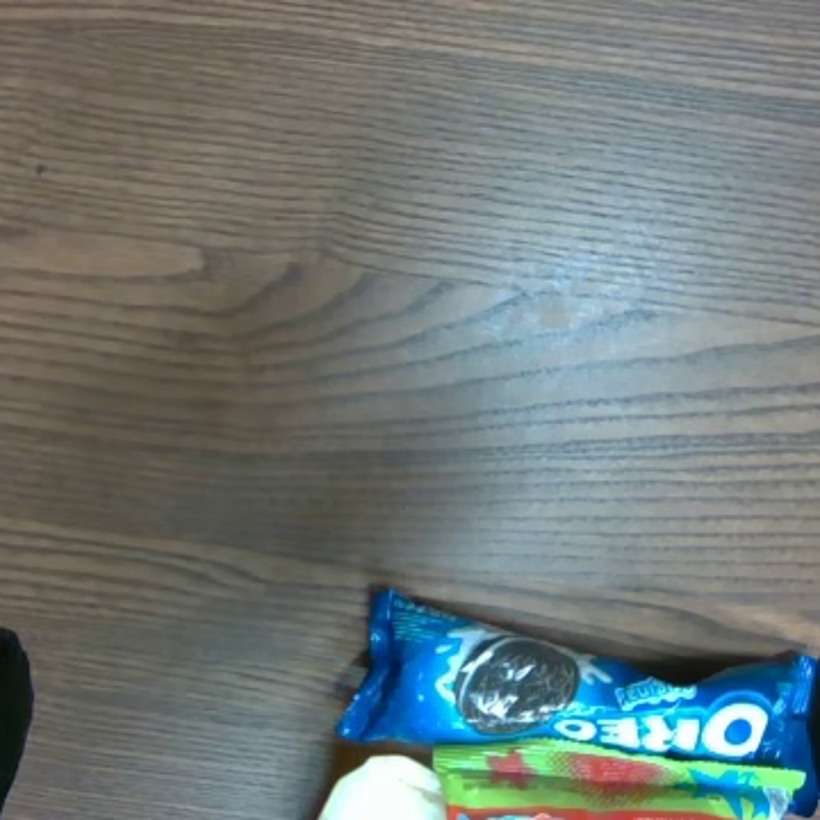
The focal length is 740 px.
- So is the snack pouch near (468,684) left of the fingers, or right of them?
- Aligning the TCP with the snack pouch near (468,684) requires a shift to the right.
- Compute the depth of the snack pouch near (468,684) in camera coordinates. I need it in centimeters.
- From where the picture was taken, the snack pouch near (468,684) is about 27.7 cm away.
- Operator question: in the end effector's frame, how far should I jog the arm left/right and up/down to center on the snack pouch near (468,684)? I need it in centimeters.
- In the gripper frame, pointing the fingers straight at the snack pouch near (468,684) calls for a shift of 2.2 cm right and 14.2 cm down.
